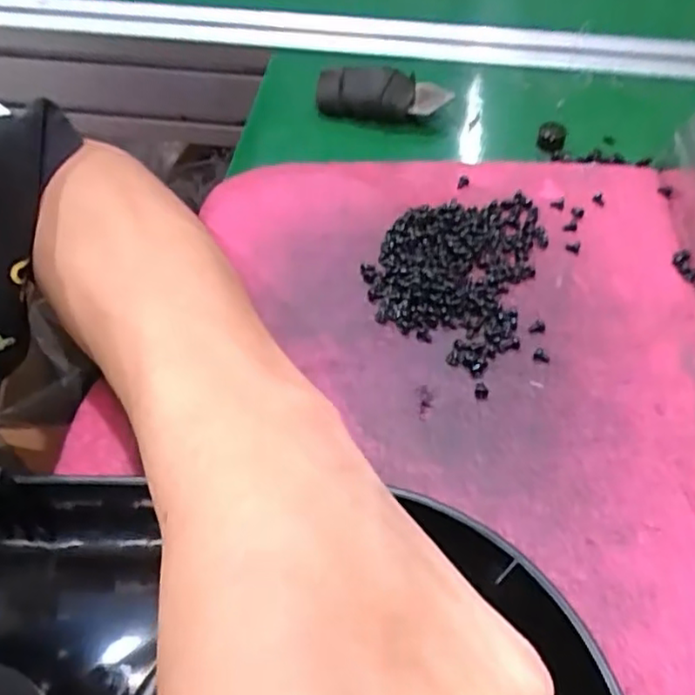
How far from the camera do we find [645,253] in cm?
29.3

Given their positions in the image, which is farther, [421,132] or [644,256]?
[421,132]

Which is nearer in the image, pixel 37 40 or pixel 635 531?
pixel 635 531

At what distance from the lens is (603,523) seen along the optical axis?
0.738ft

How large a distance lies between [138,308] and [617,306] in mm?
191

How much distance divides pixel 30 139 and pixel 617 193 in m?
0.264

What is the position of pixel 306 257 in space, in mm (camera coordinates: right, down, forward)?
(-19, -40, 296)

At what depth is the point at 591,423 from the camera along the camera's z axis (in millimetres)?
246

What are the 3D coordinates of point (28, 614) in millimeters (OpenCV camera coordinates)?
(-95, 80, 197)

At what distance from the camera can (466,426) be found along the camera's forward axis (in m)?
0.247

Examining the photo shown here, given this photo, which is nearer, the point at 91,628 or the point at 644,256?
the point at 91,628

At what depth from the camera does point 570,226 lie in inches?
11.90

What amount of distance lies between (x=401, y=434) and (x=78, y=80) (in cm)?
36.8

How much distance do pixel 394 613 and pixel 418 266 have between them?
0.180 meters

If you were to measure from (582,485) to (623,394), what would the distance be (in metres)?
0.043

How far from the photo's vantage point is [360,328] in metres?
0.272

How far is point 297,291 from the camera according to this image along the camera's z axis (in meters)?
0.284

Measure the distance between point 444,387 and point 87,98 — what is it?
362mm

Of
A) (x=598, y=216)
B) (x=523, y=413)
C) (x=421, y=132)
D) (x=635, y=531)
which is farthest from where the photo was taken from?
(x=421, y=132)

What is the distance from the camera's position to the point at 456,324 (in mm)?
272

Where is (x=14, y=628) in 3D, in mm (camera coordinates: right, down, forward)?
(-99, 83, 196)

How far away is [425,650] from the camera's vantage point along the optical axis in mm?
125

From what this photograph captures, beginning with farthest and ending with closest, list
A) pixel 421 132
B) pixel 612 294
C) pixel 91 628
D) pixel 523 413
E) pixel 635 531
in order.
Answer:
pixel 421 132, pixel 612 294, pixel 523 413, pixel 635 531, pixel 91 628
